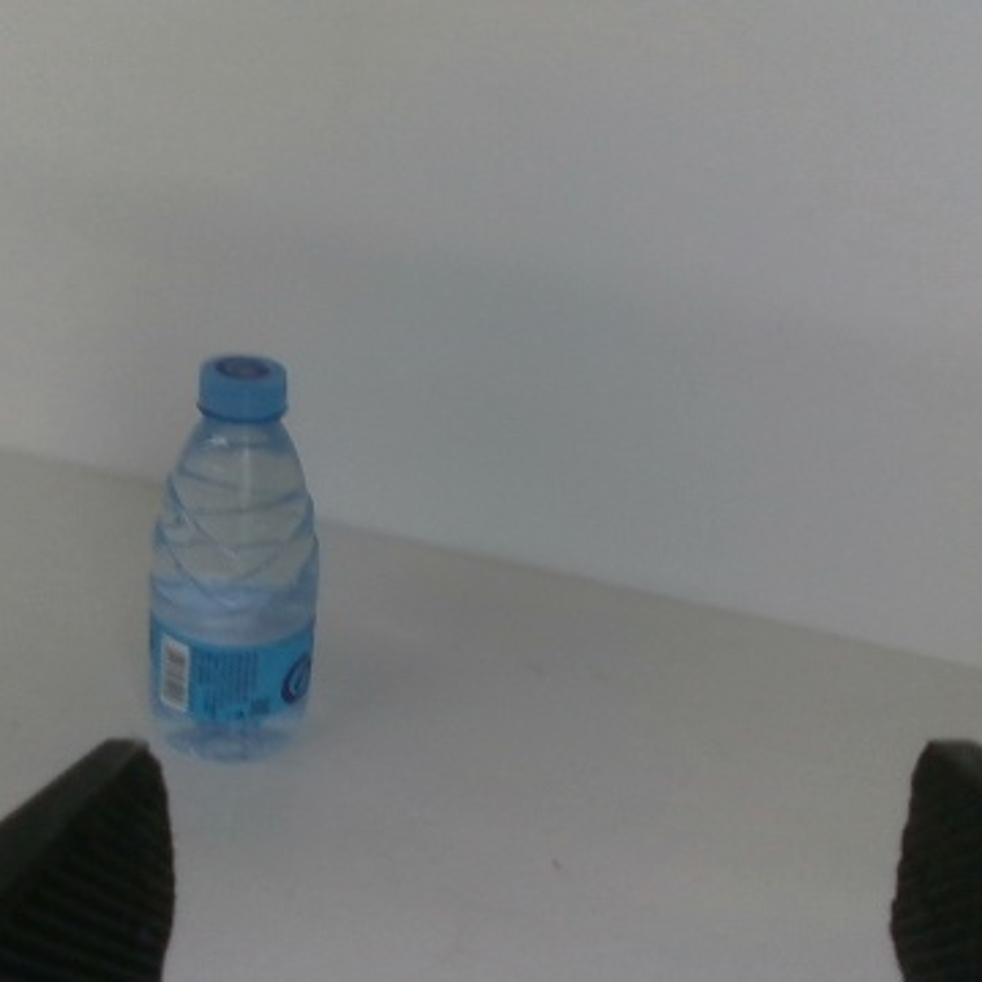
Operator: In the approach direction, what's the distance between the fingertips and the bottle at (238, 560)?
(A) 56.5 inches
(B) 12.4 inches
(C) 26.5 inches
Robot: (B)
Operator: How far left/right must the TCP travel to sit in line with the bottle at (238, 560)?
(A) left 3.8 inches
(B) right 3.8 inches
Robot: (A)
